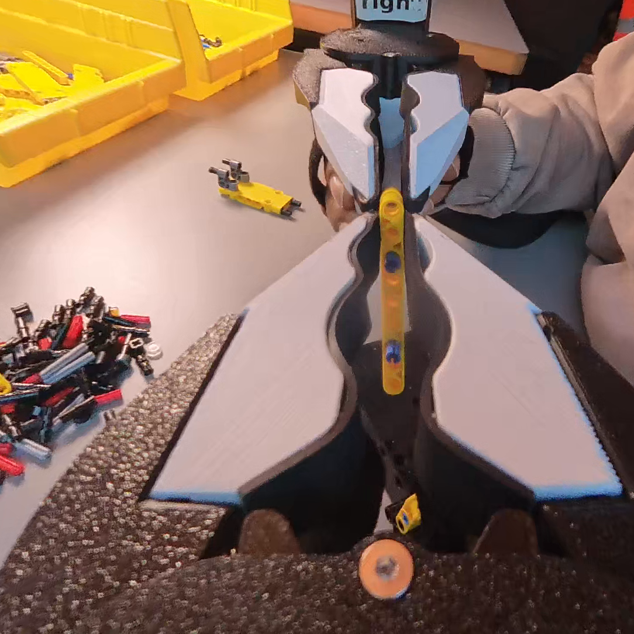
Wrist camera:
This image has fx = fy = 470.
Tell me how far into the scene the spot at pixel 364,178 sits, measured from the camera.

157 millimeters

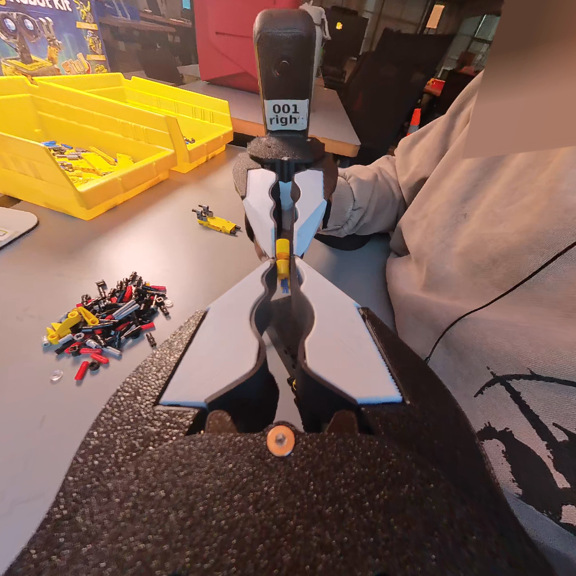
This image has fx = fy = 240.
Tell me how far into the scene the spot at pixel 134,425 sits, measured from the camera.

58 millimeters

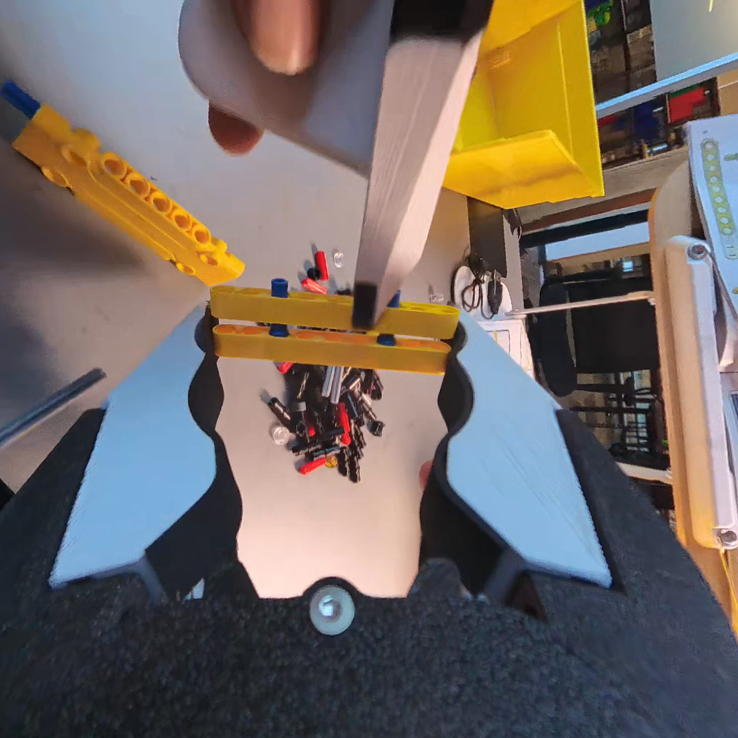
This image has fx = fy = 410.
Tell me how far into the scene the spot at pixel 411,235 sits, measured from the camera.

91 millimeters

